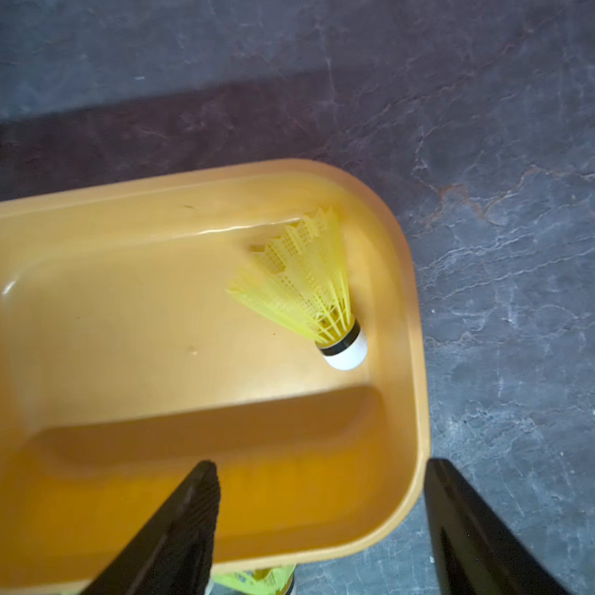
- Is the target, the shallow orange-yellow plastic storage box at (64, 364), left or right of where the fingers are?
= left
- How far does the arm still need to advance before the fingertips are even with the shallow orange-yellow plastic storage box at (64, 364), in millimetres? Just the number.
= 101
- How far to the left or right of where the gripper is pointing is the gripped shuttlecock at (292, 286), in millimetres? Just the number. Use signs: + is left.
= 14
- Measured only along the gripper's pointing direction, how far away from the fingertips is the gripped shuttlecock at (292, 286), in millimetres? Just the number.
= 71
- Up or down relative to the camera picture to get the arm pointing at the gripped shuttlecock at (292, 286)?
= up
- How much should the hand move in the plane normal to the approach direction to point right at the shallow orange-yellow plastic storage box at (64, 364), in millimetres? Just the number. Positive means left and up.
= [159, -41]
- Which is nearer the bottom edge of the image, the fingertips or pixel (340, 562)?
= pixel (340, 562)
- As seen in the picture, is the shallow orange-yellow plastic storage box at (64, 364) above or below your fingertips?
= above
